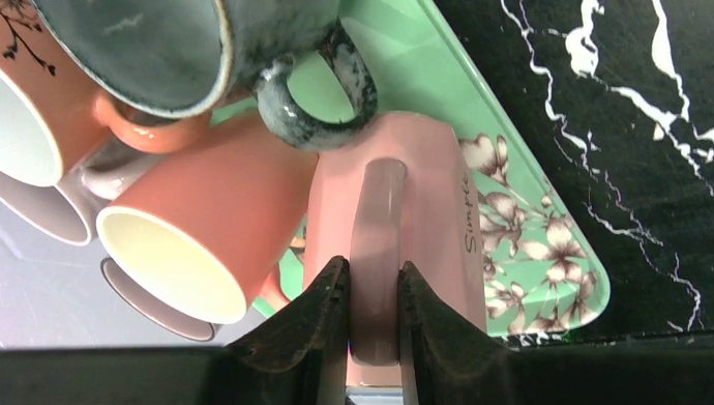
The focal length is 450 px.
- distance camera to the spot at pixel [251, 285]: 20.5 centimetres.
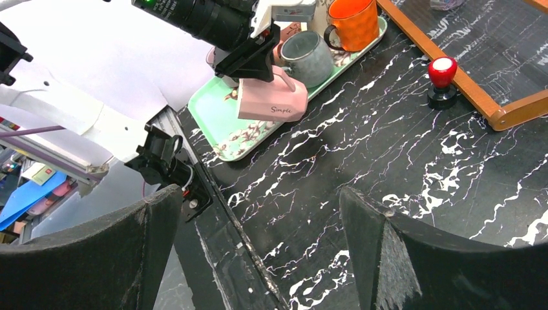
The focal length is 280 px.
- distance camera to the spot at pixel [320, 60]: 51.3 centimetres.
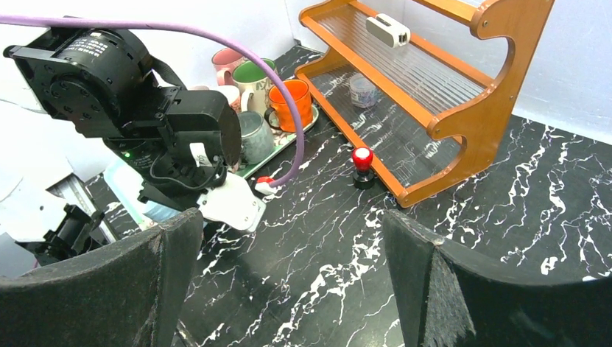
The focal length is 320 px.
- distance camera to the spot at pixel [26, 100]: 25.2 centimetres.
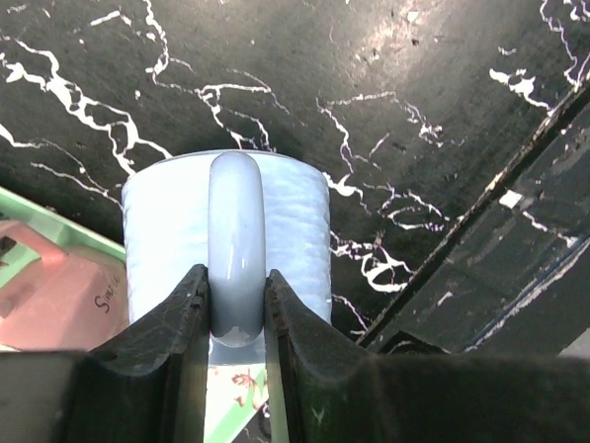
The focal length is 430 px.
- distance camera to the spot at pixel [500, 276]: 30.2 centimetres.
